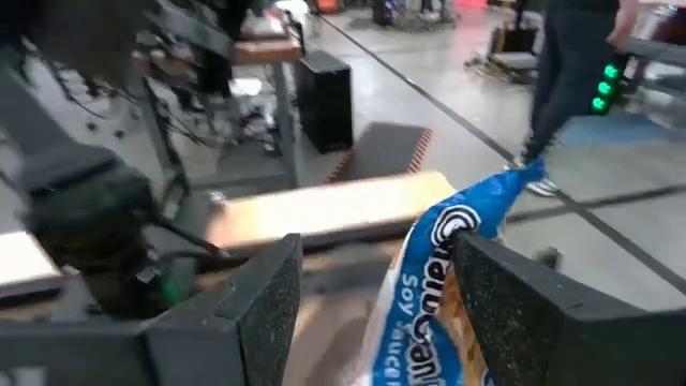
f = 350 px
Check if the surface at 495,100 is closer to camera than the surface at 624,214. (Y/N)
N
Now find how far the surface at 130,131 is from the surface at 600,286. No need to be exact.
It comes to 3.0m.
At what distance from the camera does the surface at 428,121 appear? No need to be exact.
Approximately 2.8m.
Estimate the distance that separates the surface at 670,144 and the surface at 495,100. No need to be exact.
The distance is about 1.3m.
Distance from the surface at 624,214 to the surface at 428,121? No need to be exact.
They're about 1.4m apart.
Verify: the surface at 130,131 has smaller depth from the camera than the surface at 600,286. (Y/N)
N
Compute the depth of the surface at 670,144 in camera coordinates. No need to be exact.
Maybe 2.4m.
